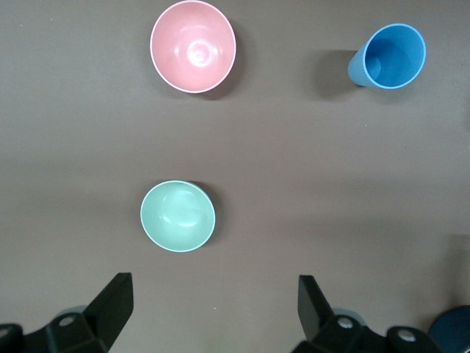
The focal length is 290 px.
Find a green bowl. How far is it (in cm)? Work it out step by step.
Location: (177, 209)
Endpoints: (140, 216), (214, 216)
Apparent size = 214 - 140 = 74 px
Physical size: about 13.6 cm
Depth = focal length * physical size / apparent size = 290 * 13.6 / 74 = 53.3 cm
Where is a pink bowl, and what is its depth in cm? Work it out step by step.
Location: (193, 47)
Endpoints: (161, 14), (224, 77)
Apparent size = sqrt((224 - 161)^2 + (77 - 14)^2) = 89 px
Physical size: about 13.4 cm
Depth = focal length * physical size / apparent size = 290 * 13.4 / 89 = 43.7 cm
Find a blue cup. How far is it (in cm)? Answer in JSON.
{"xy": [389, 62], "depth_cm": 45.2}
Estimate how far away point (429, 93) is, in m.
0.49
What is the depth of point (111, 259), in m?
0.59
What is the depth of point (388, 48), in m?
0.43
